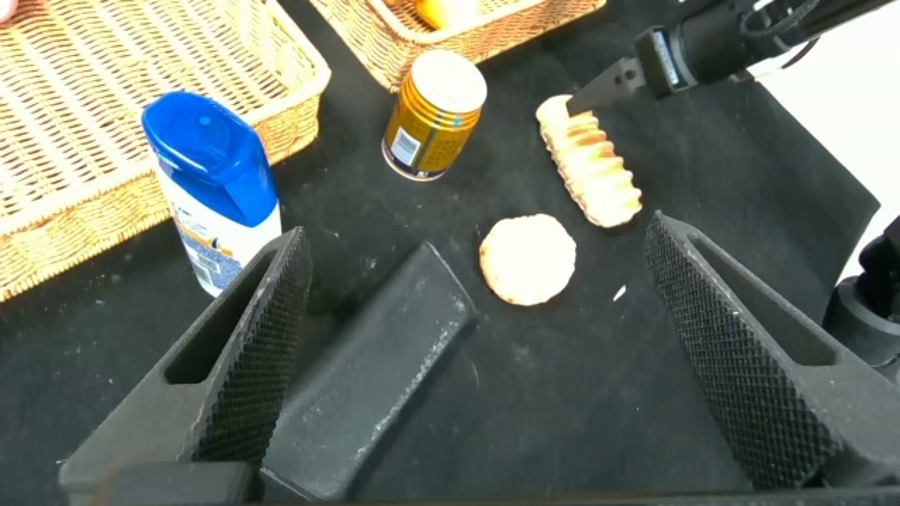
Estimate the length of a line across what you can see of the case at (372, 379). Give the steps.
Actual size: about 6.0 cm
Edge pixels: (331, 349), (406, 403)
Size in the image = sqrt((406 - 331)^2 + (403 - 349)^2) = 92 px
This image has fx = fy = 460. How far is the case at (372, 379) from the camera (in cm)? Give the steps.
Distance = focal length * actual size / size in the image = 460 * 6.0 / 92 = 30.0 cm
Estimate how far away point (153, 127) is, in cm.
17.1
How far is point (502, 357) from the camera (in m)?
0.359
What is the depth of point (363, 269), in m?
0.350
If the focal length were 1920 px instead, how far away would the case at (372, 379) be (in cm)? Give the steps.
Distance = focal length * actual size / size in the image = 1920 * 6.0 / 92 = 125.2 cm
